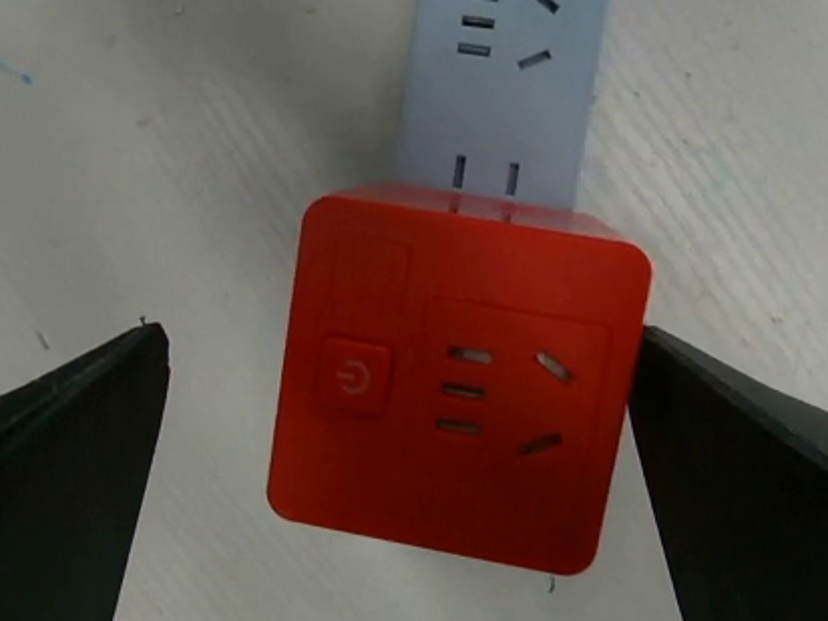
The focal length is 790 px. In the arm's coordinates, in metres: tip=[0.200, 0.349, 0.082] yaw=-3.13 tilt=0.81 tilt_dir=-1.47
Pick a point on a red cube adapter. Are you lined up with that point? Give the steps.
Red cube adapter: pixel (457, 378)
Going straight down, the gripper lands at: (394, 344)
Offset right in the picture ~ 0.012 m
Offset up in the picture ~ -0.002 m
Picture right, in the arm's axes = (cos(yaw), sin(yaw)) = (cos(-3.13), sin(-3.13)) = (-1.000, -0.012)
Picture up, in the arm's axes = (-sin(yaw), cos(yaw)) = (0.012, -1.000)
Move = offset right * picture right + offset up * picture up = 0.012 * (-1.000, -0.012) + (-0.002) * (0.012, -1.000) = (-0.012, 0.002) m
Target = tip + move = (0.200, 0.349) + (-0.012, 0.002) = (0.188, 0.351) m
Length of the move = sqrt((-0.012)**2 + 0.002**2) = 0.012 m
Lined up (within 0.02 m)? 0.012 < 0.02, so yes
